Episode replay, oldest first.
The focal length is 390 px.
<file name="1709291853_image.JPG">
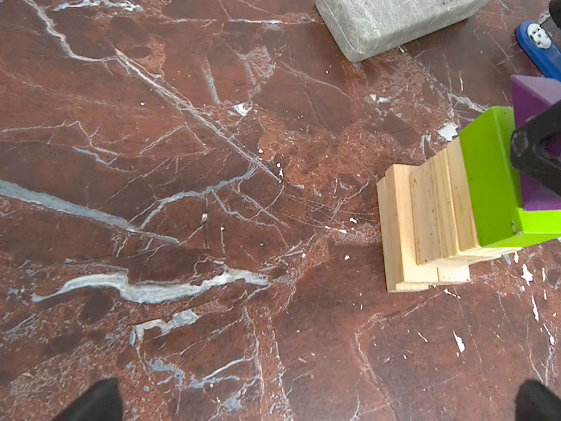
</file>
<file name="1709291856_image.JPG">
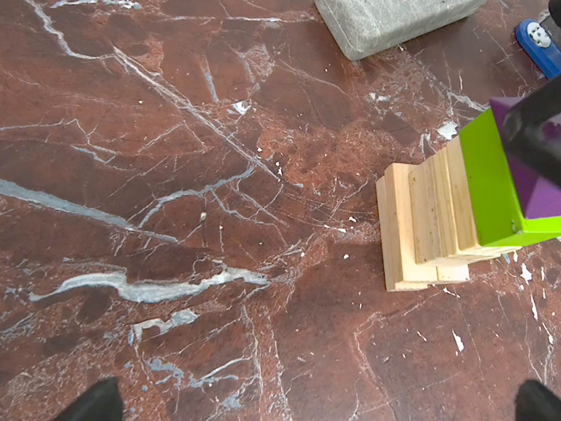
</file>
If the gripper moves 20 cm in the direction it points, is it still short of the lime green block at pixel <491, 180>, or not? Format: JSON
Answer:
{"answer": false}
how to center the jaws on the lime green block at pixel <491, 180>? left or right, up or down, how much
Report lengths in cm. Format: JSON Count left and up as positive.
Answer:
{"left_cm": -8.5, "up_cm": 0.3}
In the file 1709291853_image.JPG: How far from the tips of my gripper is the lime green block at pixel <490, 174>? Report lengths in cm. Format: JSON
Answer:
{"answer_cm": 14.1}
